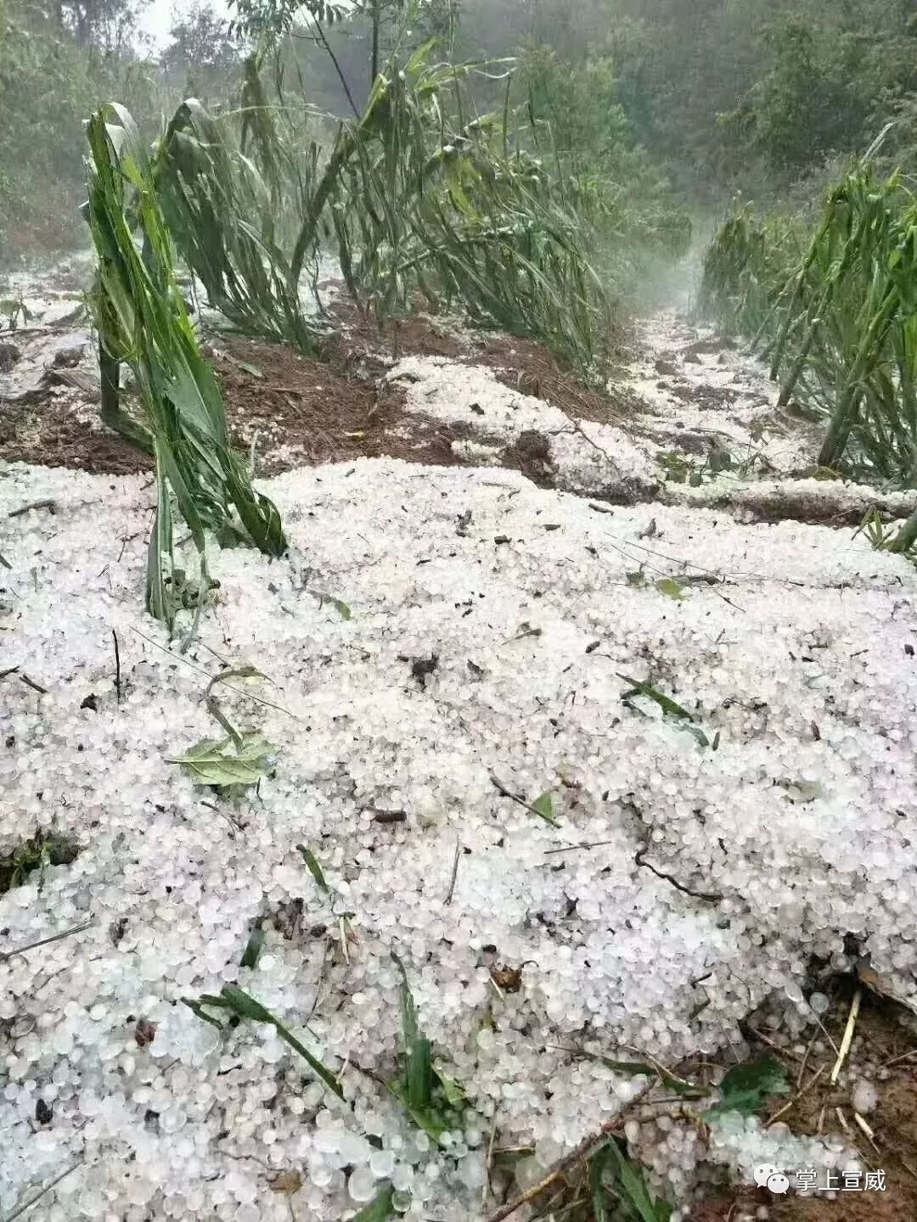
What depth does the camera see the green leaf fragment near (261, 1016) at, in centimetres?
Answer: 55.8 centimetres.
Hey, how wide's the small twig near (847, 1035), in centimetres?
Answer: Somewhere near 0.6 centimetres.
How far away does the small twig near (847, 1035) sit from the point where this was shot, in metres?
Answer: 0.591 metres, roughly.
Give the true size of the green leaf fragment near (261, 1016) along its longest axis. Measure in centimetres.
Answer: 11.3 centimetres.
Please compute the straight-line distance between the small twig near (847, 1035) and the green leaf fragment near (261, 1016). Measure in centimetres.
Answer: That's roughly 37.5 centimetres.
